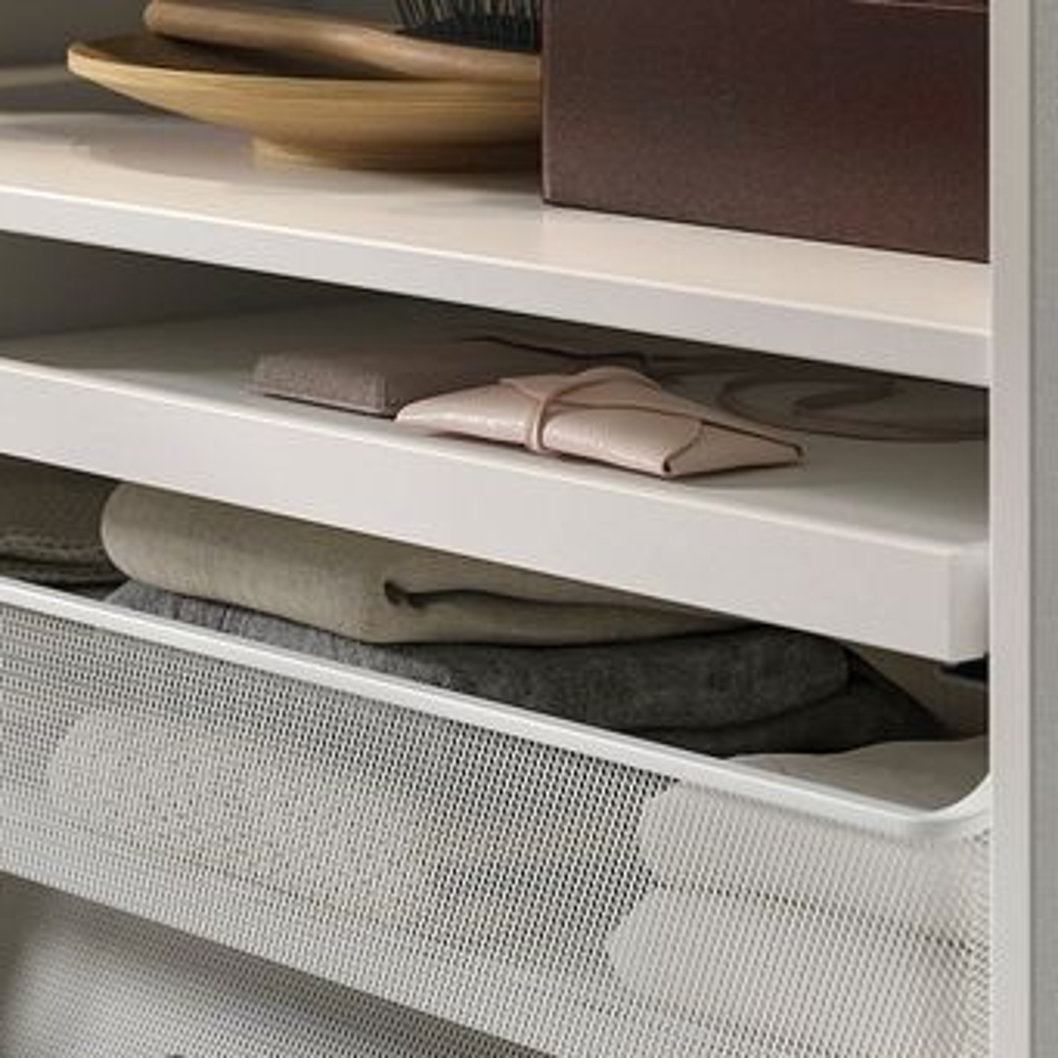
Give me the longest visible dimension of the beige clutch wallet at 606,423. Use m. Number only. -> 0.15
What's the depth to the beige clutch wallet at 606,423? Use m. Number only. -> 2.17
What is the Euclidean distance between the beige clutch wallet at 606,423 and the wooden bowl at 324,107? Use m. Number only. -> 0.31
